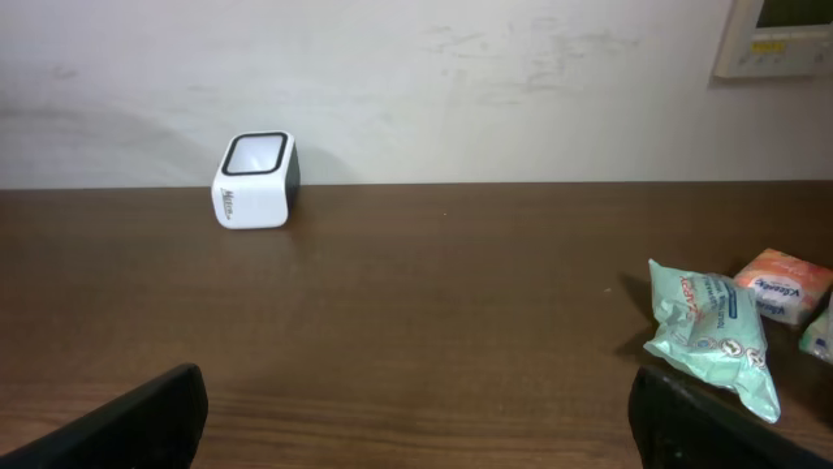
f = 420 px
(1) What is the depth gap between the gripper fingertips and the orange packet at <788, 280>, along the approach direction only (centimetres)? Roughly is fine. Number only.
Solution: 23
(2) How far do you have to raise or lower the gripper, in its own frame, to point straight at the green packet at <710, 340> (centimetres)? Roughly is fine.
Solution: 11 down
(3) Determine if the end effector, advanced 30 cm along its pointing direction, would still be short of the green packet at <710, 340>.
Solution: no
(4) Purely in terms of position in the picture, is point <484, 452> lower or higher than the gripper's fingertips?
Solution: lower
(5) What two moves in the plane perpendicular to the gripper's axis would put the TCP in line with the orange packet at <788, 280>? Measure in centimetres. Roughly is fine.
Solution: 31 to the right / 11 down
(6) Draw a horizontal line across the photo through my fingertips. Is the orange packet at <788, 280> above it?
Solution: yes
